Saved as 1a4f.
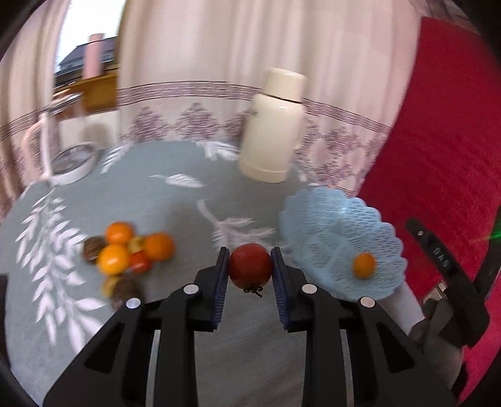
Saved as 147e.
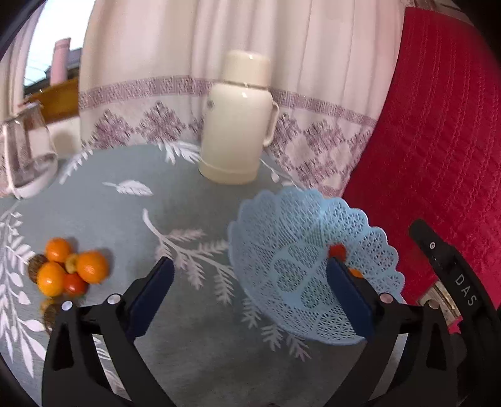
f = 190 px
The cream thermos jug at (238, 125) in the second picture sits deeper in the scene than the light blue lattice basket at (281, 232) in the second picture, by 0.045 m.
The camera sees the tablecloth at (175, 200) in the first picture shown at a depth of 0.316 m.
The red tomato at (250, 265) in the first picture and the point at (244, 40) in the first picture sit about 0.620 m from each other.
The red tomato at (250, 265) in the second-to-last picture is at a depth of 0.107 m.
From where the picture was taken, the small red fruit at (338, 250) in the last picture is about 0.231 m away.
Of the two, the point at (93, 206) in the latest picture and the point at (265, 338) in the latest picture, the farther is the point at (93, 206) in the latest picture.
